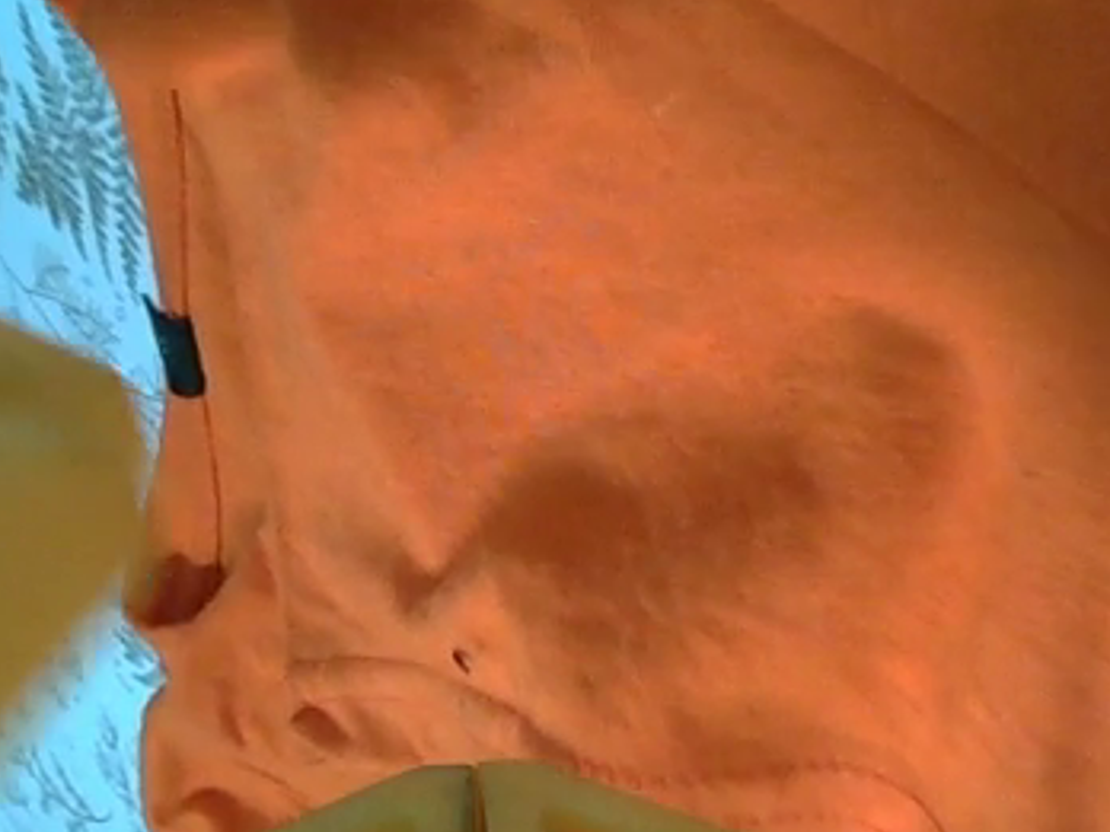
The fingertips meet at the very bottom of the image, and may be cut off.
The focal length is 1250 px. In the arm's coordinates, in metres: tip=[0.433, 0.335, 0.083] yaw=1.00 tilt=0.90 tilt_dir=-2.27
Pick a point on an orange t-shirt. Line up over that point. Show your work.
Orange t-shirt: pixel (776, 218)
Spot straight below the gripper: (929, 556)
Offset right in the picture ~ -0.024 m
Offset up in the picture ~ 0.031 m
Picture right, in the arm's axes = (cos(yaw), sin(yaw)) = (cos(1.00), sin(1.00)) = (0.540, 0.841)
Picture up, in the arm's axes = (-sin(yaw), cos(yaw)) = (-0.841, 0.540)
Move = offset right * picture right + offset up * picture up = -0.024 * (0.540, 0.841) + 0.031 * (-0.841, 0.540) = (-0.039, -0.003) m
New position = tip + move = (0.433, 0.335) + (-0.039, -0.003) = (0.394, 0.332) m
Length of the move = sqrt((-0.039)**2 + (-0.003)**2) = 0.039 m
Lined up to begin with (within 0.02 m)? 0.039 >= 0.02, so no
